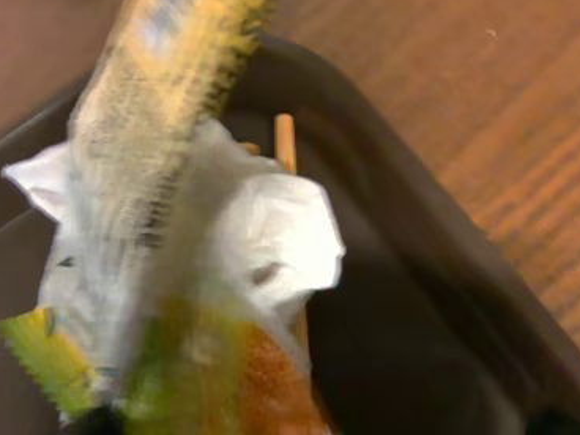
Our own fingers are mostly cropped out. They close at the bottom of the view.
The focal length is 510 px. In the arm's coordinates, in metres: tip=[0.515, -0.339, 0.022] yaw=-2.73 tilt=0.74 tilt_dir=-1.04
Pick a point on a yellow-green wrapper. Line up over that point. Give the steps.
Yellow-green wrapper: pixel (196, 369)
Spot straight below the gripper: (320, 434)
Offset right in the image ≈ -0.018 m
Offset up in the image ≈ 0.011 m
Image right, in the arm's axes = (cos(yaw), sin(yaw)) = (cos(-2.73), sin(-2.73)) = (-0.916, -0.400)
Image up, in the arm's axes = (-sin(yaw), cos(yaw)) = (0.400, -0.916)
Move = offset right × image right + offset up × image up = -0.018 × (-0.916, -0.400) + 0.011 × (0.400, -0.916) = (0.021, -0.003) m
Target = tip + move = (0.515, -0.339) + (0.021, -0.003) = (0.536, -0.342) m
Distance to move = √(0.021² + (-0.003)²) = 0.021 m
Already lined up (within 0.02 m)? 0.021 ≥ 0.02, so no
